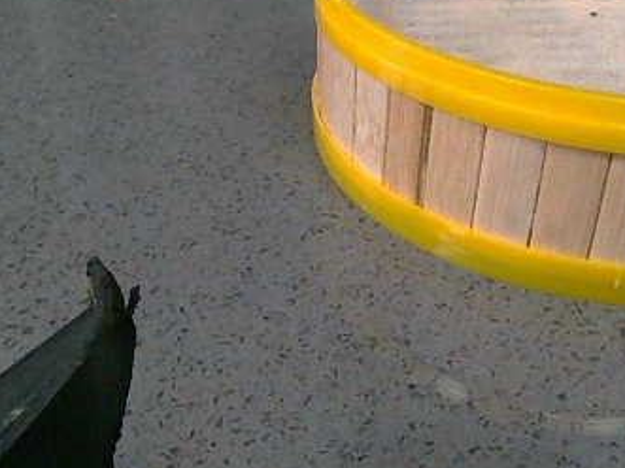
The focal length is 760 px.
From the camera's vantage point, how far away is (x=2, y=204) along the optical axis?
0.265 metres

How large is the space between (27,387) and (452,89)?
15.2cm

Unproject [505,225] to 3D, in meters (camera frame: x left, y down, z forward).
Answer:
(-0.057, -0.003, 0.220)

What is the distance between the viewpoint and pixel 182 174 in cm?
27.9

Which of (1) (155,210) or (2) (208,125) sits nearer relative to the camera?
(1) (155,210)

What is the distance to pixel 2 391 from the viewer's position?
81 mm

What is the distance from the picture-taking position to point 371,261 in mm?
239

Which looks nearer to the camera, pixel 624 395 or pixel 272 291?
pixel 624 395

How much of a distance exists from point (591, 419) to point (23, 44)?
313 millimetres

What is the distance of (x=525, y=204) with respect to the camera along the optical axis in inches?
8.38

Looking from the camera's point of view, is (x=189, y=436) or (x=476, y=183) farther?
(x=476, y=183)

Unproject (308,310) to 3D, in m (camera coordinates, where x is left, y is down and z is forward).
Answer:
(0.001, 0.022, 0.222)

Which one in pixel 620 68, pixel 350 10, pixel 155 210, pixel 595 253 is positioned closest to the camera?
pixel 595 253

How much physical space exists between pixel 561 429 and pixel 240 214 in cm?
12.5

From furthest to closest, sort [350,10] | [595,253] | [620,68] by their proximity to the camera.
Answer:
[620,68]
[350,10]
[595,253]

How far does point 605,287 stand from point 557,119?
0.057 m

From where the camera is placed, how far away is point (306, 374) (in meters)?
0.203

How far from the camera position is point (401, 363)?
0.205m

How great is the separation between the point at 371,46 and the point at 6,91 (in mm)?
185

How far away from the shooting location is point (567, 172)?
0.202m

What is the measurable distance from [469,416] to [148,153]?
16.1cm

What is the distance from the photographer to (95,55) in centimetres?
36.1

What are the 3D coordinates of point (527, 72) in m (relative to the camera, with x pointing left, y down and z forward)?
(-0.084, -0.063, 0.283)
